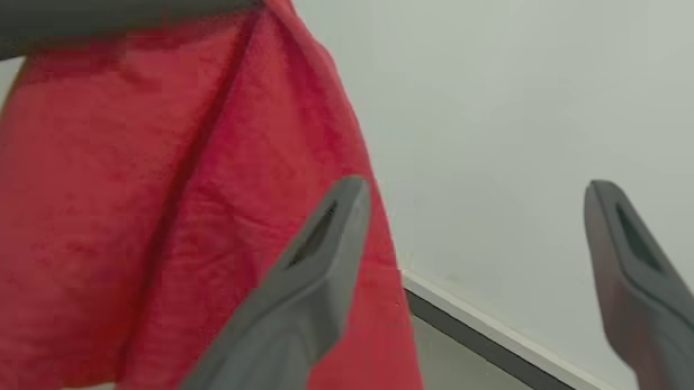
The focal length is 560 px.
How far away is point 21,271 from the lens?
0.492 ft

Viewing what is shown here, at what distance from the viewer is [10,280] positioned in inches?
5.90

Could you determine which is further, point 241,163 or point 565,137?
point 565,137

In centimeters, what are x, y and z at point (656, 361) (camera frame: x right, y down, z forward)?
(3.9, 2.2, 6.5)

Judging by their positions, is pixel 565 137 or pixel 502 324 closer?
pixel 565 137

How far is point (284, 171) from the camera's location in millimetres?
163

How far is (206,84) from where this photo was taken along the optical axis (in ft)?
0.529

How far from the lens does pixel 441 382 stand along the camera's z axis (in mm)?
784

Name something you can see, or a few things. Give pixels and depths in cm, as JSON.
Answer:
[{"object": "hanging clothing", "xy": [161, 183], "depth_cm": 15.9}]

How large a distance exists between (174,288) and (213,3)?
78 mm

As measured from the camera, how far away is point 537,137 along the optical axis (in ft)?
2.128

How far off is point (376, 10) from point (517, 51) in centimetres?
24.1

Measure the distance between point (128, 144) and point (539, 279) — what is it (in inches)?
25.49

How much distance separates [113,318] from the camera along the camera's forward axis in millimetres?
165

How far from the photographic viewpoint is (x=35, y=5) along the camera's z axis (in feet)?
0.468

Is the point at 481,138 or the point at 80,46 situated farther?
the point at 481,138

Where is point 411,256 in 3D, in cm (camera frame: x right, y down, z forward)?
(10.0, 9.7, 88.2)

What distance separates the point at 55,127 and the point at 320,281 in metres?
0.097
